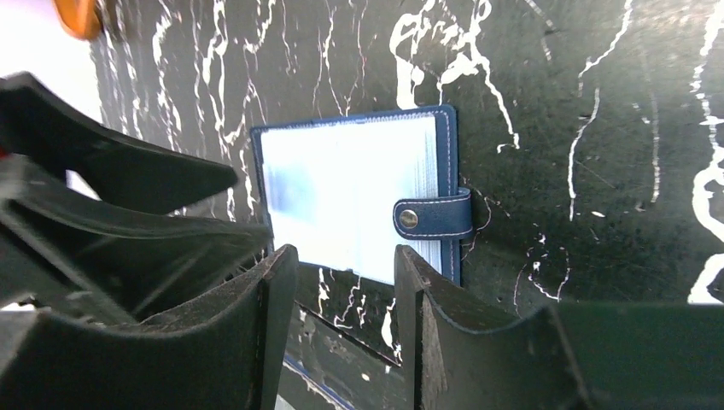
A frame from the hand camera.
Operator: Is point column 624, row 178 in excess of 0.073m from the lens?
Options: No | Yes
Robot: Yes
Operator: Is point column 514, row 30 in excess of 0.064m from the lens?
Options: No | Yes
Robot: Yes
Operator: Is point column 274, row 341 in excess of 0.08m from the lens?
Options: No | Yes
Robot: Yes
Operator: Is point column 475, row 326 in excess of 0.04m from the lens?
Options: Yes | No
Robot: Yes
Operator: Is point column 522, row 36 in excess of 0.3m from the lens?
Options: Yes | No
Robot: No
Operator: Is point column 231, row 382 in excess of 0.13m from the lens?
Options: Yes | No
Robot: No
